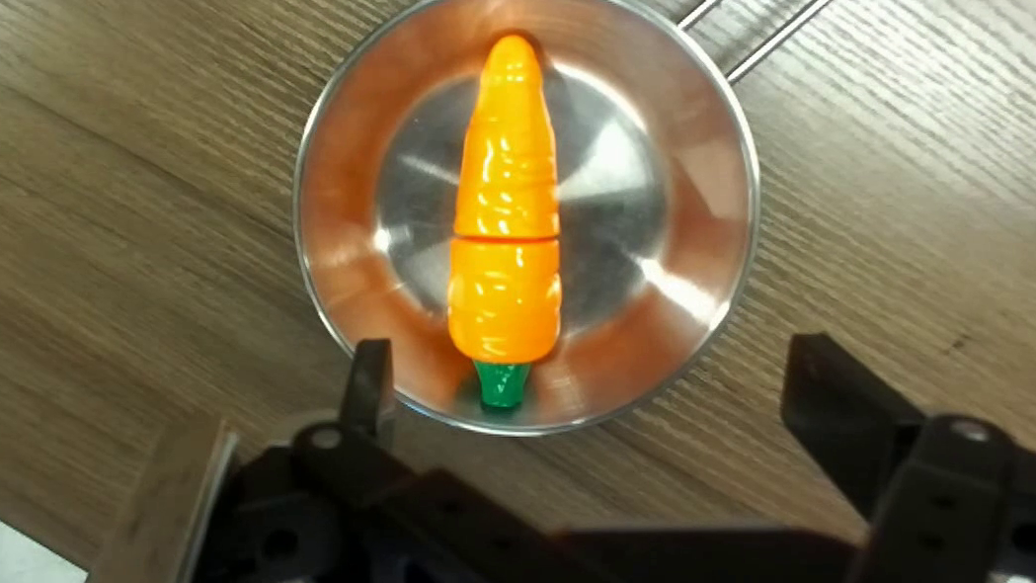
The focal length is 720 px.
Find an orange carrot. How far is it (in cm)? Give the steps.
Position in the image: (507, 193)
Edge pixels: (504, 36), (504, 408)
Apparent size = 408 - 36 = 372 px
Physical size ≈ 11.0 cm
Depth = focal length * physical size / apparent size = 720 * 11.0 / 372 = 21.3 cm
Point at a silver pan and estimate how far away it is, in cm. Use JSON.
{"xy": [618, 169], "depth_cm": 22.8}
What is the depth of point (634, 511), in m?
0.259
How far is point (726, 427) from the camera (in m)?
0.249
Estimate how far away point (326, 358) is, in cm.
25.1
